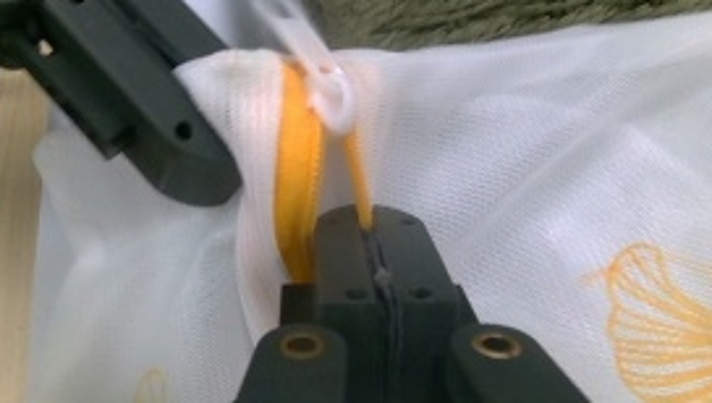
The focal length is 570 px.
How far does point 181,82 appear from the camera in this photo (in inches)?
3.59

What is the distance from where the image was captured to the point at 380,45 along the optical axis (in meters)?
0.149

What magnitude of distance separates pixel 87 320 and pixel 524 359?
0.138 meters

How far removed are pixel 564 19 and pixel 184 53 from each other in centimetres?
10.8

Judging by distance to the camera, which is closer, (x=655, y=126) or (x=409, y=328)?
(x=409, y=328)

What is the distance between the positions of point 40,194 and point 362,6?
0.145 m

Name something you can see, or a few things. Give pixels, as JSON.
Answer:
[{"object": "orange zipper", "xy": [297, 181]}]

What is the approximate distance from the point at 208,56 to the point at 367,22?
0.202 ft

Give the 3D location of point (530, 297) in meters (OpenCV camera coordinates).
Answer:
(0.035, 0.020, 0.118)

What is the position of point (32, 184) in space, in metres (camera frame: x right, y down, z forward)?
(-0.125, -0.007, 0.210)

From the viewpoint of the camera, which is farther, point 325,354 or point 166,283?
point 166,283

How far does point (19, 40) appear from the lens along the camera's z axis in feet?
0.288

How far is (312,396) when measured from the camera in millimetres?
59

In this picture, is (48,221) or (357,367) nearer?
(357,367)

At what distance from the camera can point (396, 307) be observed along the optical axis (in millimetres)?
76

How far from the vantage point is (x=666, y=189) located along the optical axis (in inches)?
5.07

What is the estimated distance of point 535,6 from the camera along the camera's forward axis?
152 mm

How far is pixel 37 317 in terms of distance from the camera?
169 millimetres
